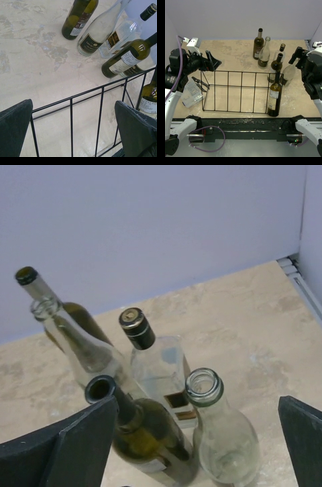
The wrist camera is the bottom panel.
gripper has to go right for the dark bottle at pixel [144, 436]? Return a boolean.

false

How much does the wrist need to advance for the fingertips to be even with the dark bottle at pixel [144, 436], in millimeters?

About 71 mm along the axis.

